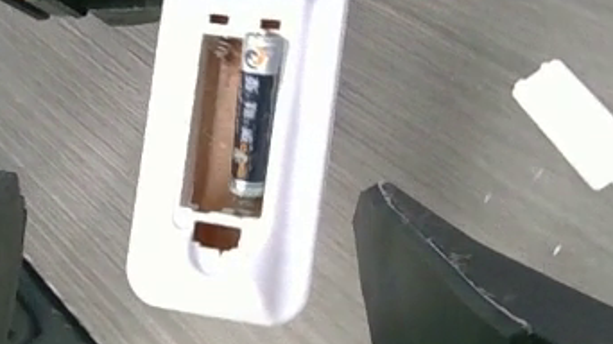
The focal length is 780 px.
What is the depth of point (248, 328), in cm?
36.6
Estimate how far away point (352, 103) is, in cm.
37.7
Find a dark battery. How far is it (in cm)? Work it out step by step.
Pixel: (264, 45)
Edges: (250, 200), (265, 32)
Size in the image = √((265 − 250)² + (200 − 32)²) = 169 px
Actual size ≈ 4.3 cm
Depth = focal length × actual size ÷ size in the image = 780 × 4.3 ÷ 169 = 19.8 cm
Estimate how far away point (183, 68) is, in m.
0.203
